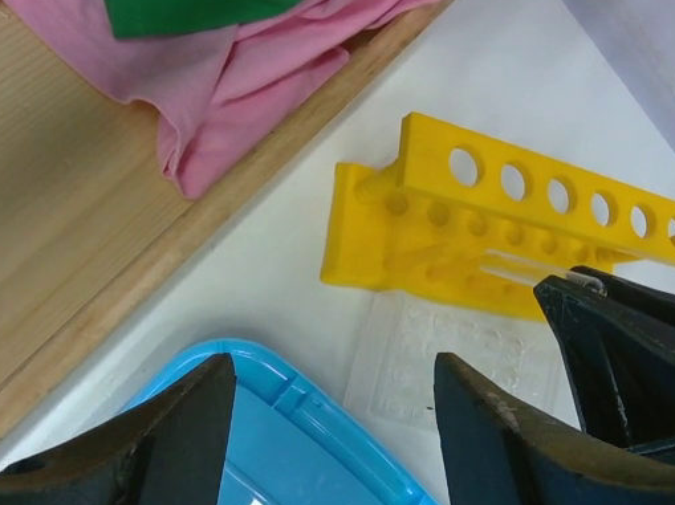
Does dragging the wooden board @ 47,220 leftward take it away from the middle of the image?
Yes
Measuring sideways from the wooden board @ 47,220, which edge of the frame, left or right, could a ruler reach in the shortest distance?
Left
